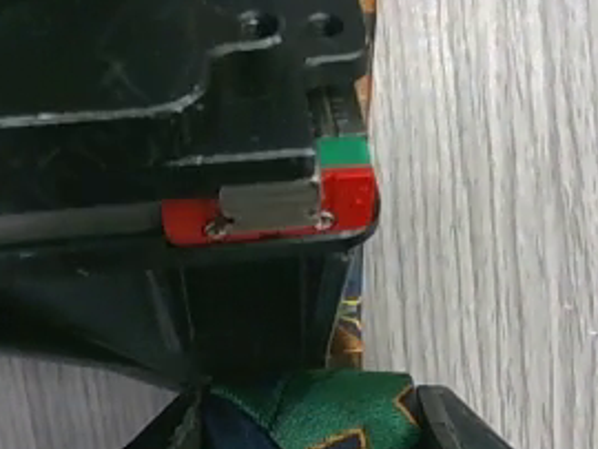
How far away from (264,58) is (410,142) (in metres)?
0.10

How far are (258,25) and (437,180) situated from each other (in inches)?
3.74

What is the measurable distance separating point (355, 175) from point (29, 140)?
0.03 m

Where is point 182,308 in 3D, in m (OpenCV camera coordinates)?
(-0.016, 0.012, 0.120)

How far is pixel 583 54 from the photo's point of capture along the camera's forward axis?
0.17 m

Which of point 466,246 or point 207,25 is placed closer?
point 207,25

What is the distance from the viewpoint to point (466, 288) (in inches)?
6.88

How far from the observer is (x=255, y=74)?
0.254ft

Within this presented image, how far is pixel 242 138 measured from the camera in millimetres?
75

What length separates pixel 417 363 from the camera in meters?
0.18

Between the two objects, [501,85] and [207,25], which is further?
[501,85]

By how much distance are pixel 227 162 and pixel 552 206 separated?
0.12 metres

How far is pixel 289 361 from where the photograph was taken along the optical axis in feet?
0.45

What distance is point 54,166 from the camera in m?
0.07

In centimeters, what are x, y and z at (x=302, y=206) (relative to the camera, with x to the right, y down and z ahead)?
(0.0, -0.2, 8.0)

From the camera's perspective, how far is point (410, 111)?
6.63 inches

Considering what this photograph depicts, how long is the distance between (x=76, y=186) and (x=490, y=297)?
0.12 m

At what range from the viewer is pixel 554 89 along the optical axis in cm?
17.0

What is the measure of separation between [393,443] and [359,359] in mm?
42

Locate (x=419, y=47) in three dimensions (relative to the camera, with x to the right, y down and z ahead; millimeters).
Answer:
(23, -33, 167)
